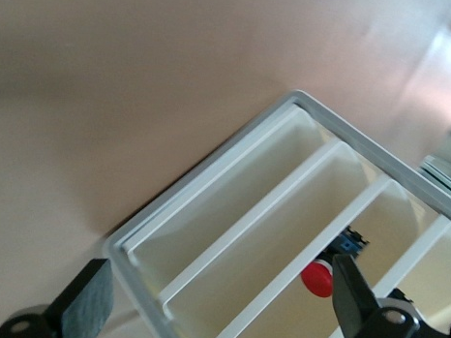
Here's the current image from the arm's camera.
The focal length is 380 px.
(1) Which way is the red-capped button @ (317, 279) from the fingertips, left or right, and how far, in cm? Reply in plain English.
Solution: 7.7 cm to the right.
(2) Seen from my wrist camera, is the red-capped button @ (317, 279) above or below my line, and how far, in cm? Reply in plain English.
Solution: 10.4 cm down relative to the gripper axis.
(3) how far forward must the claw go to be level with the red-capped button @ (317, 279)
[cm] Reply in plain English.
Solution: 18.5 cm forward.
